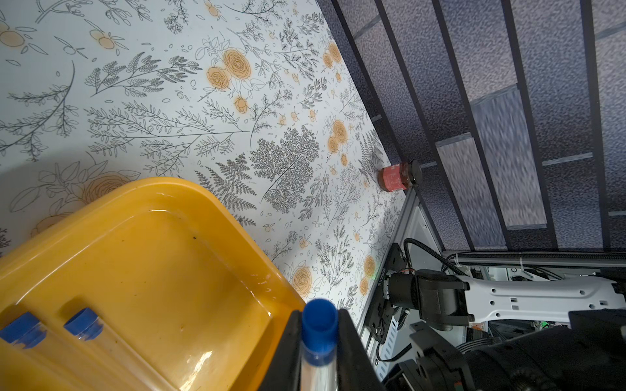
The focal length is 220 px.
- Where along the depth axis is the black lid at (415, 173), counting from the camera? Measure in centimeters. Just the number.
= 47.1
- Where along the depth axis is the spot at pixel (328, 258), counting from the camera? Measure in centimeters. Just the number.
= 37.2
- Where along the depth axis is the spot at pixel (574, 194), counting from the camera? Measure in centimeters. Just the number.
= 47.8
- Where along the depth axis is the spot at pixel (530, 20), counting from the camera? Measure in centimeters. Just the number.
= 37.0
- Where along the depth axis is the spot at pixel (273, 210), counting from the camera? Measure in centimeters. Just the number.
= 31.0
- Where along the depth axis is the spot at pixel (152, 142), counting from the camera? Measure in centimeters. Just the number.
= 22.2
